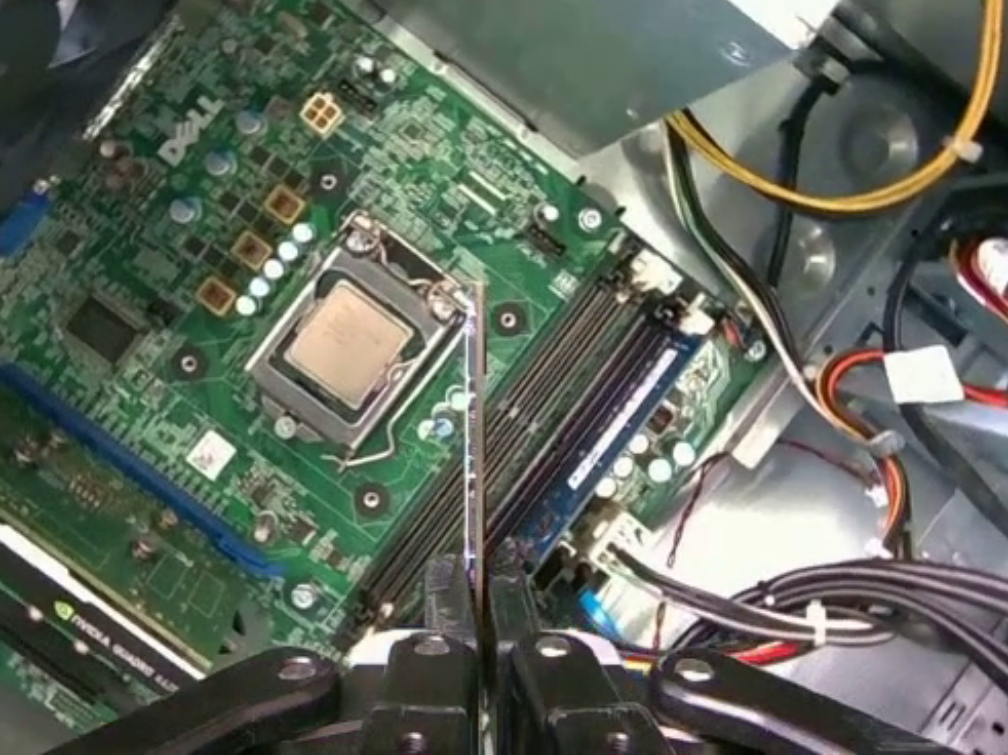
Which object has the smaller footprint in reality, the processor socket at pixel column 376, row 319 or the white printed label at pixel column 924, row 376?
the white printed label
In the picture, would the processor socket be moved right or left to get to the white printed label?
right
